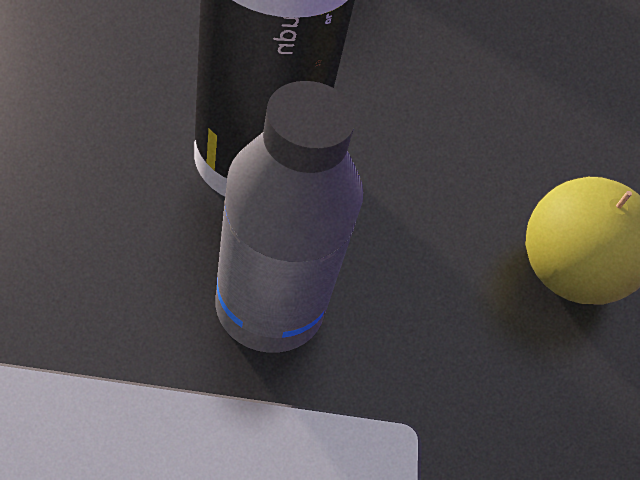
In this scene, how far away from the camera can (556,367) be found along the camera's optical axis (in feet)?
1.250

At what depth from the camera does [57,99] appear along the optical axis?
42.4 centimetres

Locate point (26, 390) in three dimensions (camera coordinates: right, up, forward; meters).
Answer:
(-0.118, -0.060, 0.323)

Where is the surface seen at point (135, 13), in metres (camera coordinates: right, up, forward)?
(-0.107, 0.132, 0.468)

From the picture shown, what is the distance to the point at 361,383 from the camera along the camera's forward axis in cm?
36.1

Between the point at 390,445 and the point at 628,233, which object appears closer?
the point at 390,445

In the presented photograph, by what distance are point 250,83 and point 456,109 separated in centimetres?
16.9

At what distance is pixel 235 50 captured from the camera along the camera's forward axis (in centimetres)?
32.5

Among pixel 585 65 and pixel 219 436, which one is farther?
pixel 585 65

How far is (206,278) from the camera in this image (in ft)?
1.241

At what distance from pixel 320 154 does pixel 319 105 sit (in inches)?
0.74

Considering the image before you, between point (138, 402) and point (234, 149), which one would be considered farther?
point (234, 149)

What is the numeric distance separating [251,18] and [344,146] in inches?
2.95

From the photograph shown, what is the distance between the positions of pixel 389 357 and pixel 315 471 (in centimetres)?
7.0

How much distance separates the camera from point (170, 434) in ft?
1.058

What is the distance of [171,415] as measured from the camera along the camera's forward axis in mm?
327

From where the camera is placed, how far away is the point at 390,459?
0.331m
